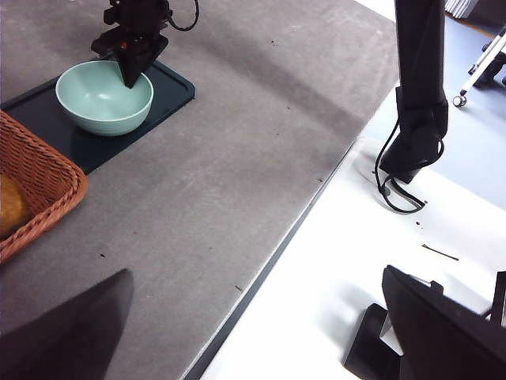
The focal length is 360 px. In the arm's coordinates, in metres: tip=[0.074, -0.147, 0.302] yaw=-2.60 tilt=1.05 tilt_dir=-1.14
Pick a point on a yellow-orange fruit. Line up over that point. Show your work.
Yellow-orange fruit: pixel (12, 207)
Spot straight below the gripper: below the picture
Error right in the picture ≈ -0.214 m
Error up in the picture ≈ 0.162 m
Picture right, in the arm's axes = (cos(yaw), sin(yaw)) = (cos(-2.60), sin(-2.60)) = (-0.857, -0.516)
Picture up, in the arm's axes = (-sin(yaw), cos(yaw)) = (0.516, -0.857)
Move = error right × picture right + error up × picture up = -0.214 × (-0.857, -0.516) + 0.162 × (0.516, -0.857) = (0.267, -0.028) m
Target = tip + move = (0.074, -0.147) + (0.267, -0.028) = (0.341, -0.175) m
Distance to move = √(0.267² + (-0.028)²) = 0.268 m
Lined up already (within 0.02 m)? 0.268 ≥ 0.02, so no
